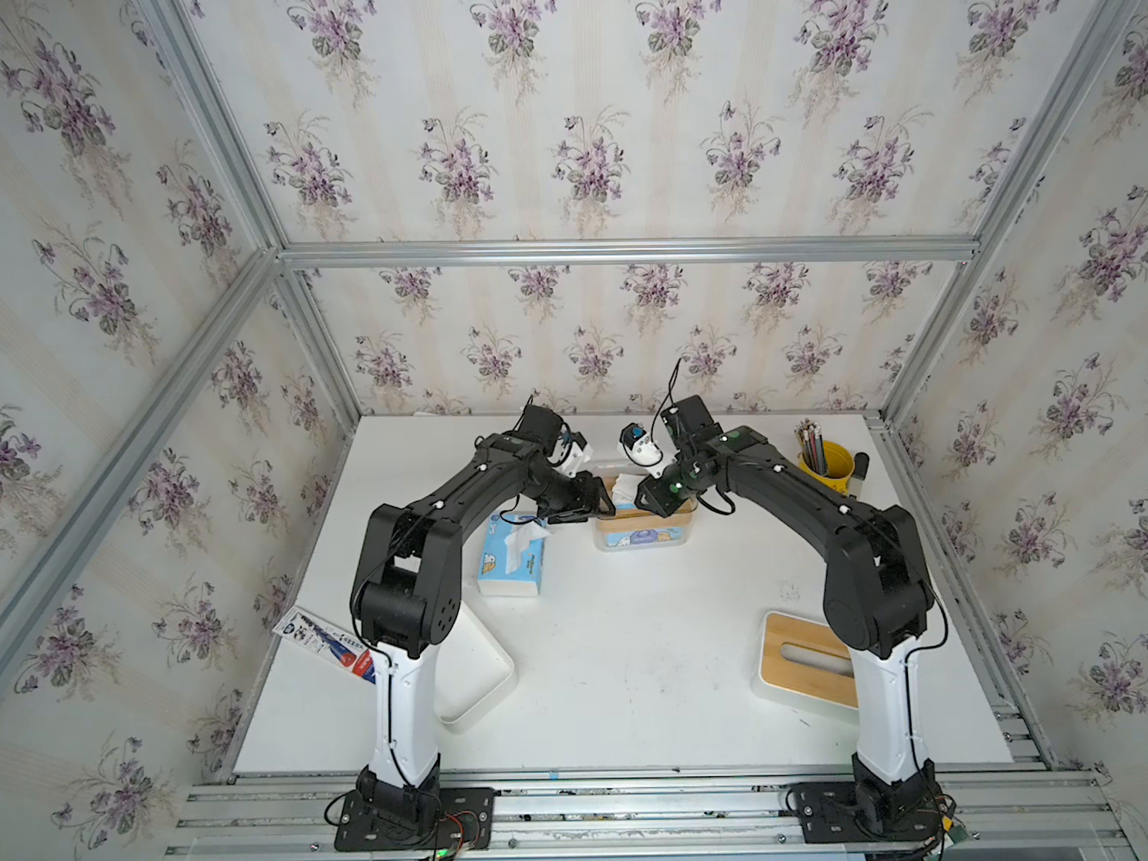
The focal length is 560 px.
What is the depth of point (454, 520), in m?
0.57
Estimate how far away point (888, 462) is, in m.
1.18
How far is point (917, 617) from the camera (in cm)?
57.3
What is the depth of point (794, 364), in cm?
119.3
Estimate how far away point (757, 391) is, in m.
1.24
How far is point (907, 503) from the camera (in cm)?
110.9
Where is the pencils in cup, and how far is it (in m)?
(809, 437), 0.970 m
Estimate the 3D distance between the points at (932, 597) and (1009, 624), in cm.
52.4
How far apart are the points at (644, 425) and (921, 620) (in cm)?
44.9
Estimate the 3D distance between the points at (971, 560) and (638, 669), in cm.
65.8
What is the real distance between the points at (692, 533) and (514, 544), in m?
0.33
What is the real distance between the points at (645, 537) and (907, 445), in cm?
66.5
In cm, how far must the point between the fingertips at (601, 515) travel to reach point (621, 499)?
5.8
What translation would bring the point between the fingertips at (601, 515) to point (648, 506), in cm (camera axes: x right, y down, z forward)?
7.7, -1.7, -4.1
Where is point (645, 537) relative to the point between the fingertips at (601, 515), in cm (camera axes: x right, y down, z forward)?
7.6, 4.1, 3.1
